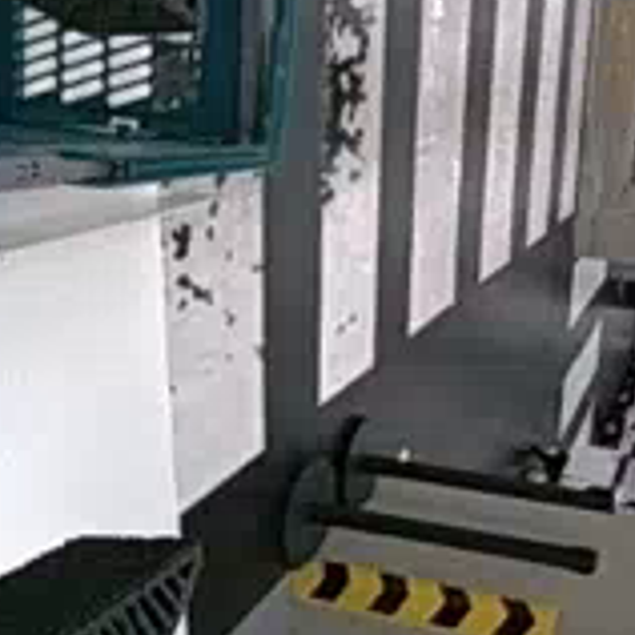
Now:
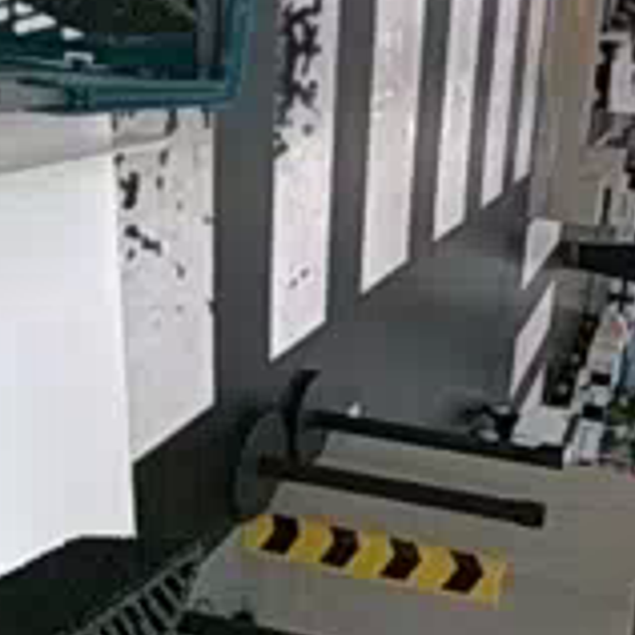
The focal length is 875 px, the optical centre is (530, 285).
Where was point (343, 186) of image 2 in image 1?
[389, 231]
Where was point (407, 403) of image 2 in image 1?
[456, 446]
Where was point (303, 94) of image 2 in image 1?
[349, 142]
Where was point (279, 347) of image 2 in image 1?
[327, 393]
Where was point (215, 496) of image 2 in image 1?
[264, 544]
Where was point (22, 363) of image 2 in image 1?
[68, 428]
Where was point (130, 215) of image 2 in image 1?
[180, 265]
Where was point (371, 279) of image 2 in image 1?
[418, 323]
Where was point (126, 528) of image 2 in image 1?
hidden
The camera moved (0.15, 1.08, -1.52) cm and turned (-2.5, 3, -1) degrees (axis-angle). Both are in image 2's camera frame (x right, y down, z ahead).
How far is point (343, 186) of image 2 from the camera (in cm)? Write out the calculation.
In image 1: (389, 231)
Lens distortion: small
Corrected for the turn = (389, 231) rotated by (2.5, -3, 1) degrees = (342, 189)
Disparity in y = 189 - 186 = 3 px, too small to triangulate
Depth ≈ 298.4 cm
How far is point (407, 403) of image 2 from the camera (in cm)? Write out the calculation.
In image 1: (456, 446)
Lens distortion: small
Corrected for the turn = (456, 446) rotated by (2.5, -3, 1) degrees = (408, 406)
Disparity in y = 406 - 403 = 3 px, too small to triangulate
Depth ≈ 421.8 cm
